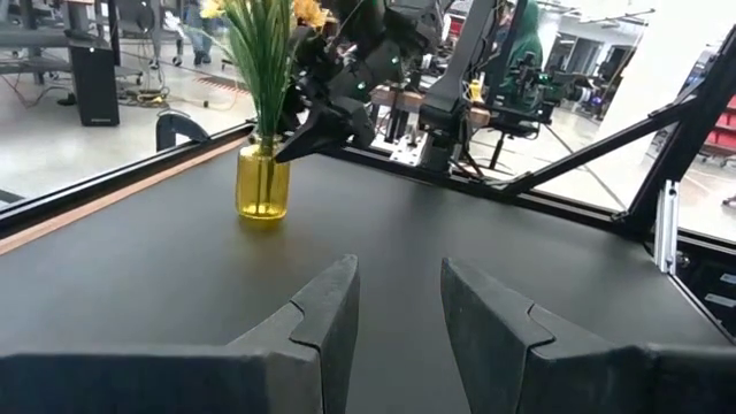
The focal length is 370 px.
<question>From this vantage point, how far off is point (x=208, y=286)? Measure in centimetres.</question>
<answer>Looks like 34.4 cm.</answer>
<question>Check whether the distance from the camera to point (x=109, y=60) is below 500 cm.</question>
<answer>yep</answer>
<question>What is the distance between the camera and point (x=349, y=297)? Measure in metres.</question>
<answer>Close to 0.080 m.</answer>
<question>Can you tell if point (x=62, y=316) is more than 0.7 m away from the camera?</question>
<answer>nope</answer>
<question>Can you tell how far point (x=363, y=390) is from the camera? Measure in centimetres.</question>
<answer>I'd estimate 27.5 cm.</answer>
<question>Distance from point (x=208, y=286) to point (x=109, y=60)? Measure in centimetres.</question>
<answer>Roughly 332.6 cm.</answer>
